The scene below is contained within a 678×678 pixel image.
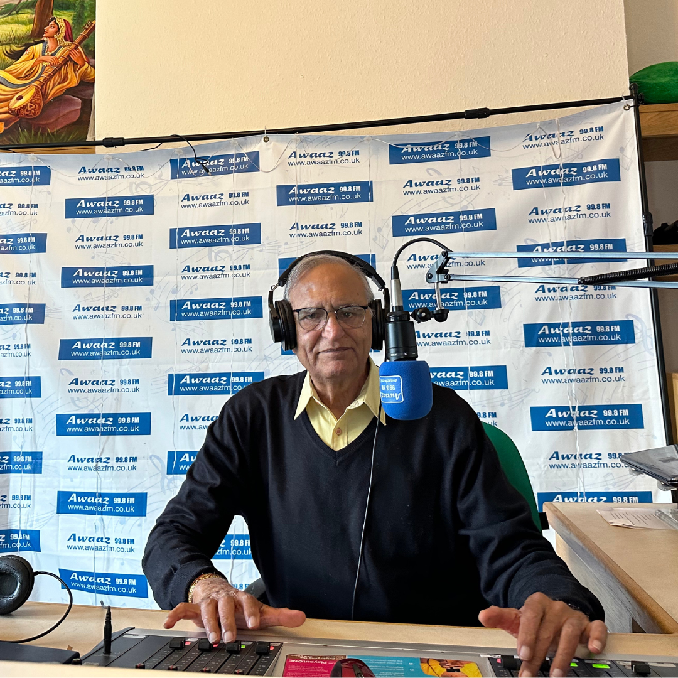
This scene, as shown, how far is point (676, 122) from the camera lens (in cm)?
229

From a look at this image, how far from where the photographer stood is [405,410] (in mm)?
908

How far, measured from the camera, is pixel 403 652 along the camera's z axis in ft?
2.47

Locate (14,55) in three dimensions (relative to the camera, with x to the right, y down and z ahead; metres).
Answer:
(-1.82, -1.59, 2.99)

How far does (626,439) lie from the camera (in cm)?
222

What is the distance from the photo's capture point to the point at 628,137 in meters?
2.31

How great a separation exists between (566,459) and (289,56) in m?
2.33

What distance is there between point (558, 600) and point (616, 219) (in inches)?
74.6

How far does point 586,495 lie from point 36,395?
2558 mm

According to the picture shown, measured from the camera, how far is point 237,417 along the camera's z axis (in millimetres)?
1418

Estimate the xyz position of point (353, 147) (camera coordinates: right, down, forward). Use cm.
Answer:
(7, -91, 252)

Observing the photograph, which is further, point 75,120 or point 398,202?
point 75,120

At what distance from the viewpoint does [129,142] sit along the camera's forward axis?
8.62ft

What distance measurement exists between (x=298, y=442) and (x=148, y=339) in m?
1.46

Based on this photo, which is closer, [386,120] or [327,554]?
[327,554]

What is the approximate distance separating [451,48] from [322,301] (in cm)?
189

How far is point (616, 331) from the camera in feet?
7.44

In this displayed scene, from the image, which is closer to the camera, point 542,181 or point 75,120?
point 542,181

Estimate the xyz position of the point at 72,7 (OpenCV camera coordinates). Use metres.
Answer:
(-1.47, -1.82, 2.93)

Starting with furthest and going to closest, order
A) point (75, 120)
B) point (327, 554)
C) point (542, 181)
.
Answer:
point (75, 120)
point (542, 181)
point (327, 554)

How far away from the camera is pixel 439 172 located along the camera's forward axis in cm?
245

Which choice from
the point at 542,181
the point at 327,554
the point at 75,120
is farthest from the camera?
the point at 75,120

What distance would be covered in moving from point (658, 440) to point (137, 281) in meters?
2.43
